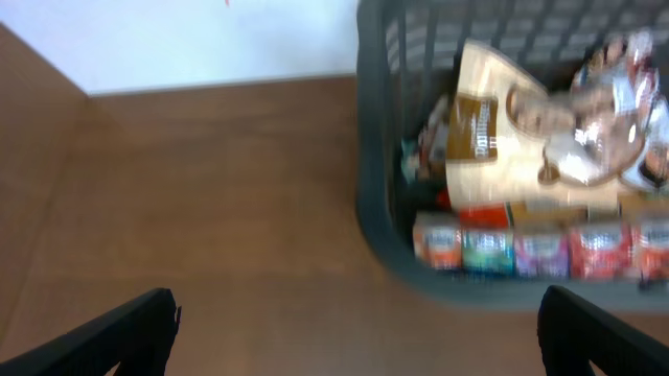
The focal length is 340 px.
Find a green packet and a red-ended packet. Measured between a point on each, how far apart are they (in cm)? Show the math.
Green packet: at (486, 244), depth: about 36.3 cm
Red-ended packet: at (600, 241), depth: about 33.8 cm
Offset in the image plane: about 10.4 cm
Depth offset = 36.3 - 33.8 = 2.5 cm
Straight-line distance = sqrt(offset in the image plane^2 + depth offset^2) = sqrt(10.4^2 + 2.5^2) = 10.7 cm
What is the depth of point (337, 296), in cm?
46.8
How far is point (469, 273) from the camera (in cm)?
37.8
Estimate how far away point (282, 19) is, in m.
0.506
